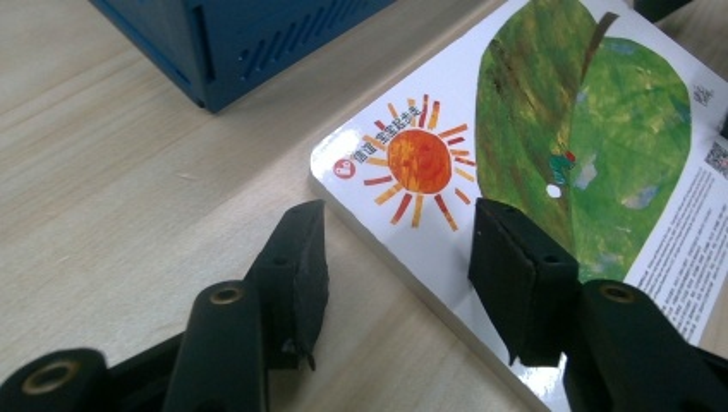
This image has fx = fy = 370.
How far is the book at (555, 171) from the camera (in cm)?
13.0
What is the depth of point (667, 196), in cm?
14.0
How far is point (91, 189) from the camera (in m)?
0.104
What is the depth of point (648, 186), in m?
0.139
